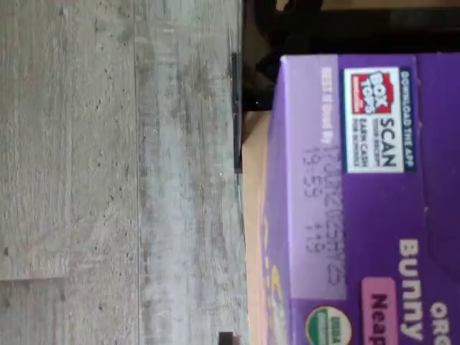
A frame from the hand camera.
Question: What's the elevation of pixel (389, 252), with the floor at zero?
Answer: 27.7 centimetres

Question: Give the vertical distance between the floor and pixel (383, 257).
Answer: 27.7 centimetres

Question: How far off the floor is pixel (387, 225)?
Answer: 27.7 centimetres

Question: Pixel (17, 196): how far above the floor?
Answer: 0.0 centimetres

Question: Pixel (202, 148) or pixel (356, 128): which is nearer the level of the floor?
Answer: Pixel (202, 148)

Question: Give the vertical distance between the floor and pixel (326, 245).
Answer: 27.6 centimetres

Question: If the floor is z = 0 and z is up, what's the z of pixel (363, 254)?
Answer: 27.7 centimetres

